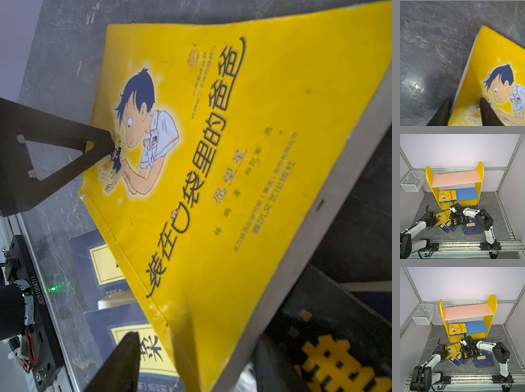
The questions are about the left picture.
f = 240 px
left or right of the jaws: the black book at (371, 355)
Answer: right
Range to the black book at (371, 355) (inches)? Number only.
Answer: 3.0
